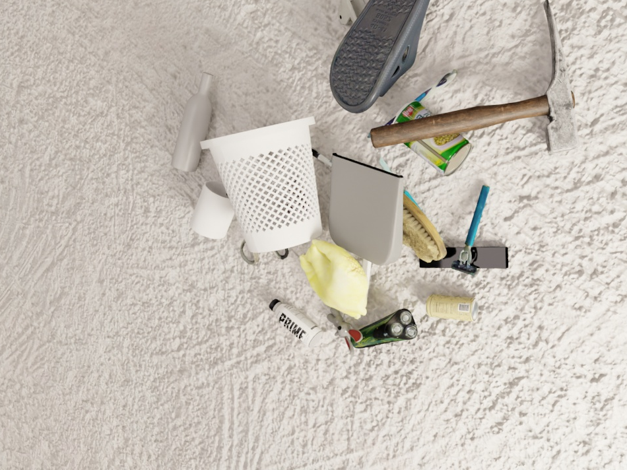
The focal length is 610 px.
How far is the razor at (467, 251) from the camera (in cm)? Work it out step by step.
Edge pixels: (489, 186), (457, 270)
Real size across the line of sight ≈ 14.3 cm
Size in pixels = sqrt((489 - 457)^2 + (270 - 186)^2) = 90 px
Distance from the camera = focal length * real size / size in pixels = 610 * 14.3 / 90 = 96.9 cm
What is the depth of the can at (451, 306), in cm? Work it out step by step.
Edge pixels: (425, 305), (477, 310)
Real size across the line of sight ≈ 8.6 cm
Size in pixels = sqrt((477 - 425)^2 + (310 - 305)^2) = 52 px
Distance from the camera = focal length * real size / size in pixels = 610 * 8.6 / 52 = 100.9 cm
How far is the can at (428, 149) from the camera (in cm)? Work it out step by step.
Edge pixels: (398, 113), (462, 163)
Real size across the line of sight ≈ 12.9 cm
Size in pixels = sqrt((462 - 398)^2 + (163 - 113)^2) = 81 px
Distance from the camera = focal length * real size / size in pixels = 610 * 12.9 / 81 = 97.1 cm
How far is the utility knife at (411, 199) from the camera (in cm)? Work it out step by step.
Edge pixels: (378, 155), (440, 243)
Real size across the line of sight ≈ 18.0 cm
Size in pixels = sqrt((440 - 378)^2 + (243 - 155)^2) = 108 px
Distance from the camera = focal length * real size / size in pixels = 610 * 18.0 / 108 = 101.7 cm
